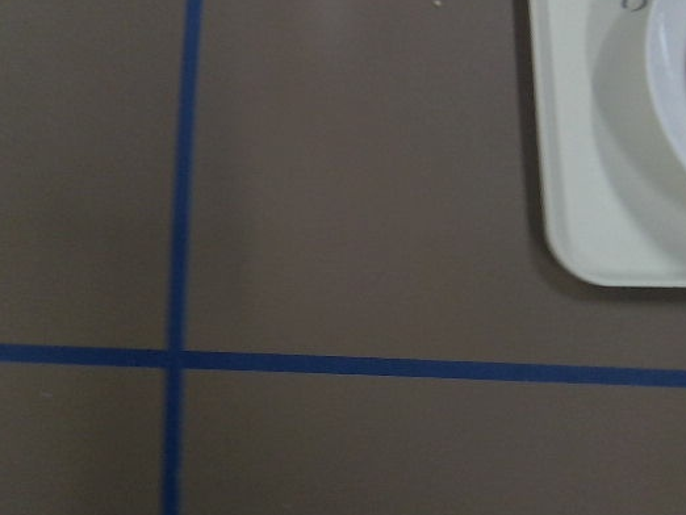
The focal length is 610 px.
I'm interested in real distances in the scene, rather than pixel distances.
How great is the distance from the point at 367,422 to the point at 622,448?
14.3 cm

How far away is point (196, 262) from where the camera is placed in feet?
1.178

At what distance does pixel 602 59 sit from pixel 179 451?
0.345 meters

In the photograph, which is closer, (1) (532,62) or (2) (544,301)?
(2) (544,301)

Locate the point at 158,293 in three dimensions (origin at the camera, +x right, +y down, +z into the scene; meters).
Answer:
(-0.107, 0.021, 0.356)

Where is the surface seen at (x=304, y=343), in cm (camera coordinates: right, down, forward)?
(-2.2, 5.0, 35.0)

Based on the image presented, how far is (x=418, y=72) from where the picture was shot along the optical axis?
1.244 ft

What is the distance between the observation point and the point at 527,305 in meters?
0.353

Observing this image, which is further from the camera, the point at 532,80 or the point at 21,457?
the point at 532,80

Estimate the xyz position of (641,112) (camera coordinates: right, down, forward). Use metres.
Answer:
(0.183, -0.089, 0.374)

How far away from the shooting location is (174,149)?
0.371 m

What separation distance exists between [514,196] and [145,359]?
0.774 feet

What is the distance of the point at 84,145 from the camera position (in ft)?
1.219

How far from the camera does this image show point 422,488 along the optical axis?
0.336 m

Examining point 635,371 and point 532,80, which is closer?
point 635,371

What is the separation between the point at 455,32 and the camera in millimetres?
384

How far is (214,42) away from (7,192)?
0.155 m

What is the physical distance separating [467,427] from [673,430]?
0.381 feet

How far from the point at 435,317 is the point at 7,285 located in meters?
0.250

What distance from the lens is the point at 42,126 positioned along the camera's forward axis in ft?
1.226

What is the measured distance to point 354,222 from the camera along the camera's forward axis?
363 millimetres
